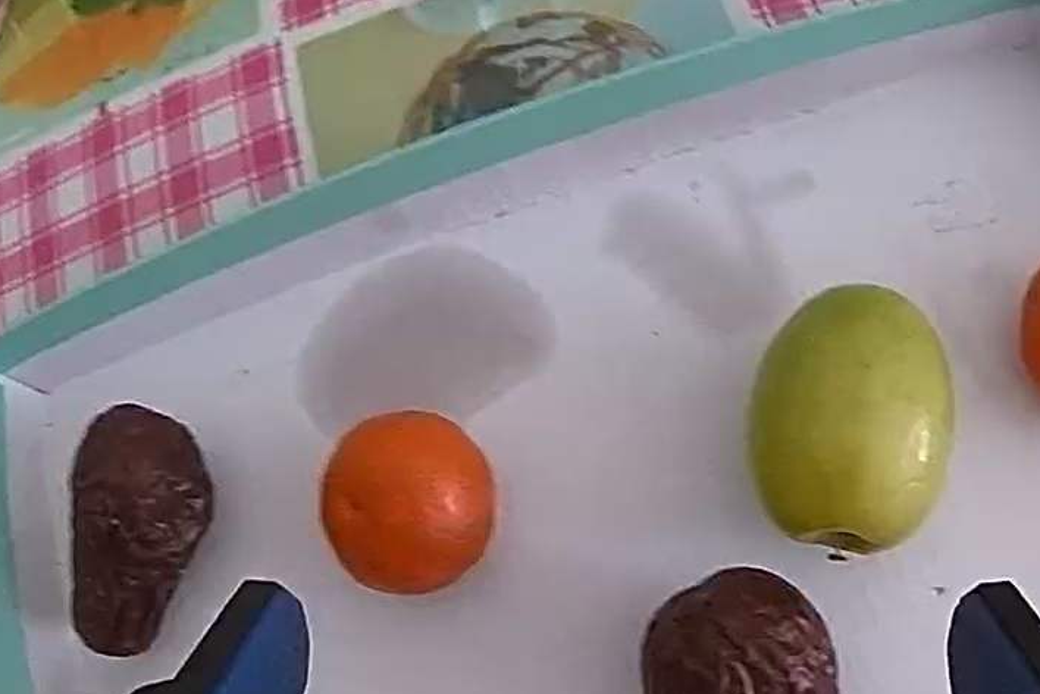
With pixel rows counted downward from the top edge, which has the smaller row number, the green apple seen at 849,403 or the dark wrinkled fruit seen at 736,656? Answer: the green apple
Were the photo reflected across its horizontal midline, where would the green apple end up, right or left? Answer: right
